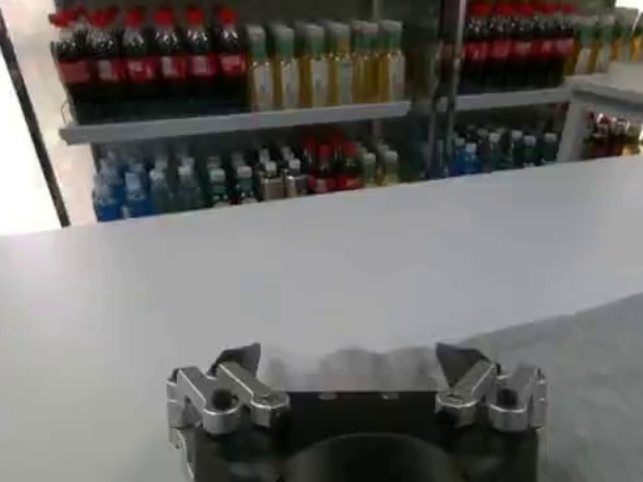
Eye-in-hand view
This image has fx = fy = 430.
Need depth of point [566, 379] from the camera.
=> about 21.5 centimeters
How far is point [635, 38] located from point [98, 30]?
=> about 152.8 centimeters
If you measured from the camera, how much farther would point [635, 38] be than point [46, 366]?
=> about 110.0 centimeters
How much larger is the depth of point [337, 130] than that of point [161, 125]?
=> about 28.9 centimeters
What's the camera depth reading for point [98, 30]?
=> about 98.3 centimeters
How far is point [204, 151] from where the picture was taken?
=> about 132.0 centimeters
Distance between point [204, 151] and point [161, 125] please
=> about 26.0 centimeters
